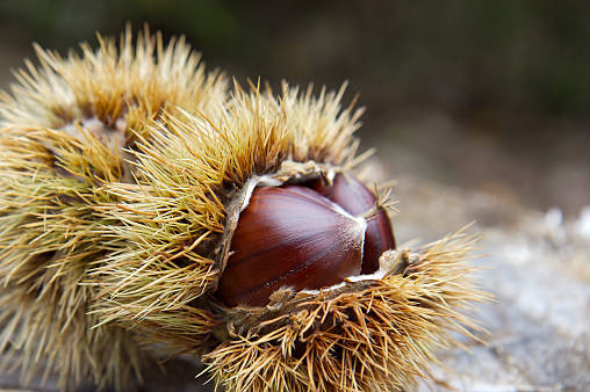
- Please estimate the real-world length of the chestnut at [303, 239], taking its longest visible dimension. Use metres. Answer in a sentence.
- My estimate is 0.031 m.
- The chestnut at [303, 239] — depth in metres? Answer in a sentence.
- That's 0.147 m.
